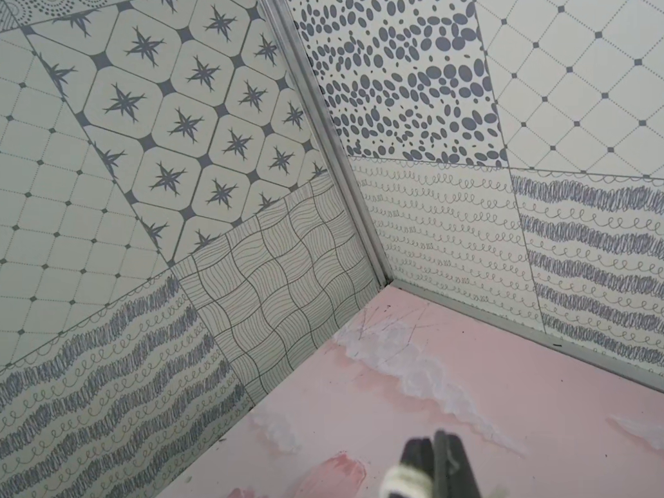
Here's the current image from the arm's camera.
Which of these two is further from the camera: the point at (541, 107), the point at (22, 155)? the point at (22, 155)
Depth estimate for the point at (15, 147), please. 626 mm
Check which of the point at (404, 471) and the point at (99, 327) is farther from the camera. the point at (99, 327)
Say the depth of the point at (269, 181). 811 mm
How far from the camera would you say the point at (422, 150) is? 655 mm
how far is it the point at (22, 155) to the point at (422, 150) 517 mm
